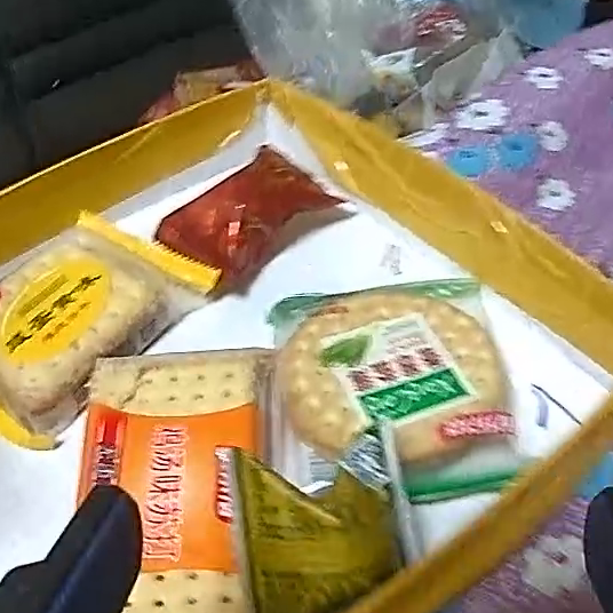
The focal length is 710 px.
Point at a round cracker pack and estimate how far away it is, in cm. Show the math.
Pixel: (412, 360)
Opposite edges: (277, 408), (509, 383)
Span in the image = √((509 − 277)² + (408 − 383)²) = 233 px
True span ≈ 7.4 cm
Distance = focal length × true span ÷ span in the image = 710 × 7.4 ÷ 233 = 22.5 cm
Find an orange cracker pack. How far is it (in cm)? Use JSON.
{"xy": [164, 418], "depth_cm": 21.4}
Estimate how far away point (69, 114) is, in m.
0.925
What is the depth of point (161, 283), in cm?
26.1
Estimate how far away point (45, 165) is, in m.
0.912
